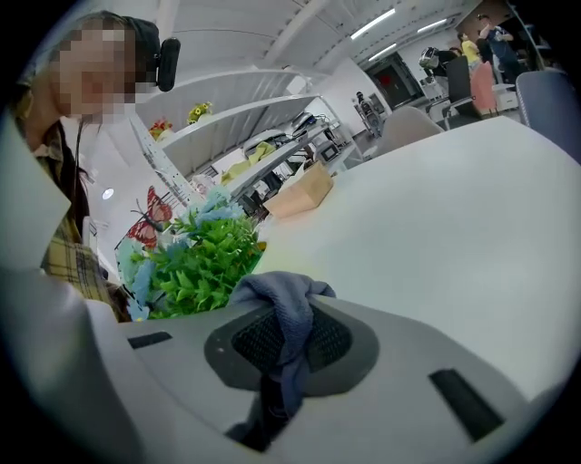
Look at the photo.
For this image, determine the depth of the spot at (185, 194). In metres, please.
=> 0.54 metres
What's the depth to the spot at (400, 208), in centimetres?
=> 16 centimetres
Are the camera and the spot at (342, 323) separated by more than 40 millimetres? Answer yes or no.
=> yes
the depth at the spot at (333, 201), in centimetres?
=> 31 centimetres
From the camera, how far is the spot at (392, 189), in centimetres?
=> 19 centimetres
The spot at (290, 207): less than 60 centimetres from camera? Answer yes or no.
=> yes
